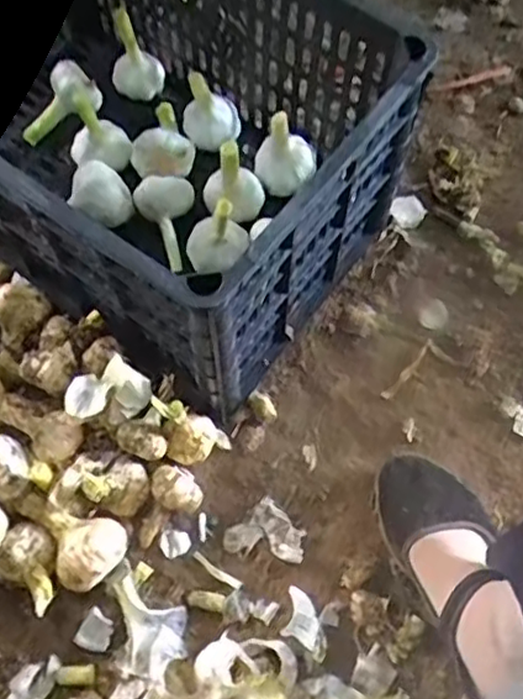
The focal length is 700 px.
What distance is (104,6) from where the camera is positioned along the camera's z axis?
770 millimetres

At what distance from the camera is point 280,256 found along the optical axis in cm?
54.4

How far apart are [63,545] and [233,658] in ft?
0.547

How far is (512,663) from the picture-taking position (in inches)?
18.36

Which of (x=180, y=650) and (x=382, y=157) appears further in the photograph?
(x=382, y=157)

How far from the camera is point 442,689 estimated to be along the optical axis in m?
0.558

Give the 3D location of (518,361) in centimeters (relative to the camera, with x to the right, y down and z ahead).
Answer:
(25.0, 1.2, 67.7)

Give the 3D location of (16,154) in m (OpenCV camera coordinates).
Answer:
(-0.251, -0.198, 0.747)

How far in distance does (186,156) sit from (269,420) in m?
0.270

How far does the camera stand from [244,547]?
610mm

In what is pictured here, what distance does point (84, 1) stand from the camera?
30.75 inches

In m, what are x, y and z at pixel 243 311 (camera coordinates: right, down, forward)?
(-0.014, -0.029, 0.550)

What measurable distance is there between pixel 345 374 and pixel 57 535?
0.981 ft

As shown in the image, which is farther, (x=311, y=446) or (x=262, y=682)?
(x=311, y=446)

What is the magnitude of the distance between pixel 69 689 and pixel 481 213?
60.6cm

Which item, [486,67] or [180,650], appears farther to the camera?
[486,67]

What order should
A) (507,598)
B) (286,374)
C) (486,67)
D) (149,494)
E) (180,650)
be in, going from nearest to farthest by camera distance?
(507,598), (180,650), (149,494), (286,374), (486,67)

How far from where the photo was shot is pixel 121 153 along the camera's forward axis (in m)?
0.716

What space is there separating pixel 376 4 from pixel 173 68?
0.261 meters

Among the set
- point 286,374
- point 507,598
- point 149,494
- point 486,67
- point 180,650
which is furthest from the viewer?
point 486,67

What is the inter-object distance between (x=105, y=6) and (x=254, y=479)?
1.702ft

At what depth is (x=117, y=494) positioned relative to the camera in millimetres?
600

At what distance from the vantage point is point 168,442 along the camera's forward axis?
0.627 meters
